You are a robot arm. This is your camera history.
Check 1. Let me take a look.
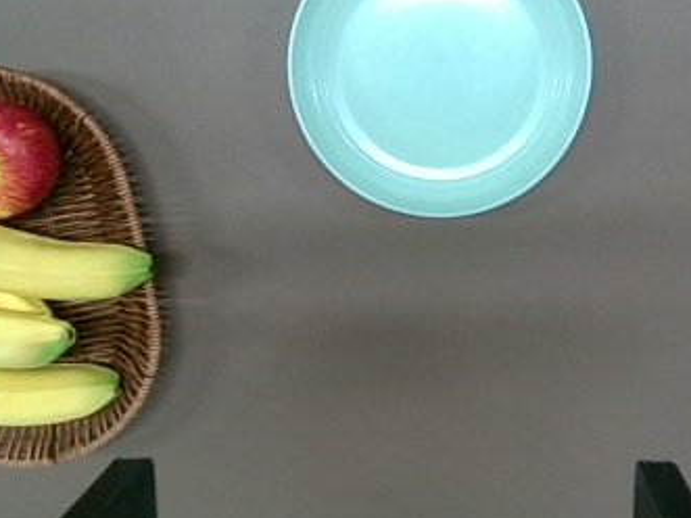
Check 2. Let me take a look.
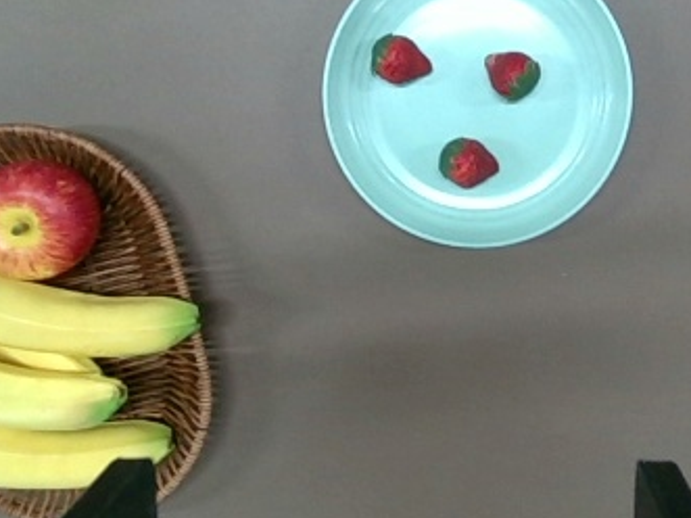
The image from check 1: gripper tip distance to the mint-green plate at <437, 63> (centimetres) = 40.3
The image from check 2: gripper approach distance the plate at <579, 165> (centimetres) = 37.2
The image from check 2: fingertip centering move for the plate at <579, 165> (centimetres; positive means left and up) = [-9.5, 3.4]
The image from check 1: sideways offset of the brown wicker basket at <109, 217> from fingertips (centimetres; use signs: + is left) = 22.0
